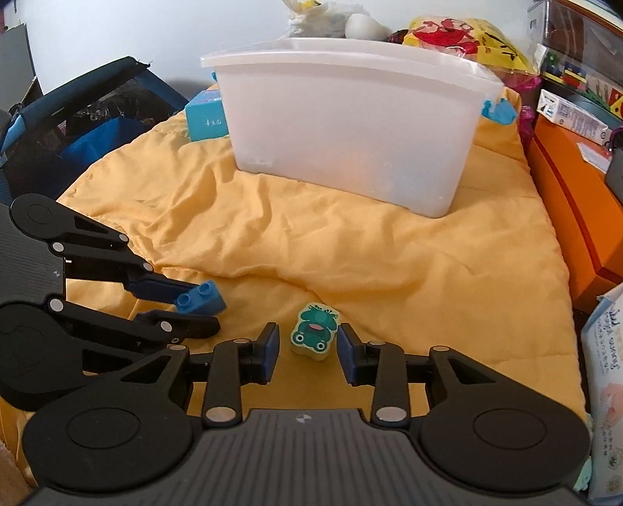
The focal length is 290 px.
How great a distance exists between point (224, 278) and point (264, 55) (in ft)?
0.595

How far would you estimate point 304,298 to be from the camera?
0.194 meters

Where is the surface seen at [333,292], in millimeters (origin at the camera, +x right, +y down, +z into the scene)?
(16, 21, 195)

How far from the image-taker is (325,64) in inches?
7.30

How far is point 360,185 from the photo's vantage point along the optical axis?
0.264m

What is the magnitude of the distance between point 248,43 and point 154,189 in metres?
0.713

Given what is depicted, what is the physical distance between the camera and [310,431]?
52 millimetres

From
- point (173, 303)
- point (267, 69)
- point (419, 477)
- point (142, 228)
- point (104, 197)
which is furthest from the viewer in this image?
point (104, 197)

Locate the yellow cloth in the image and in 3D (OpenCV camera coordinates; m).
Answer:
(389, 253), at (0.063, -0.006, 0.218)

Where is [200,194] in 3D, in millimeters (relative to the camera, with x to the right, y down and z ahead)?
(-108, -66, 272)

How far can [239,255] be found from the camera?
22.3cm

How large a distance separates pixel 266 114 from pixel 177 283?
0.572 feet

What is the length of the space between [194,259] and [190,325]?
0.250 ft

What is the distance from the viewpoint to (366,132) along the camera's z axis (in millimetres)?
222

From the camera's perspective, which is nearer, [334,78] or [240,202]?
[334,78]

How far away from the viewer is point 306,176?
284mm

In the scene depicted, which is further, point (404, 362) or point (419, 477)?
point (404, 362)

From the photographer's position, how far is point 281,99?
0.227 m
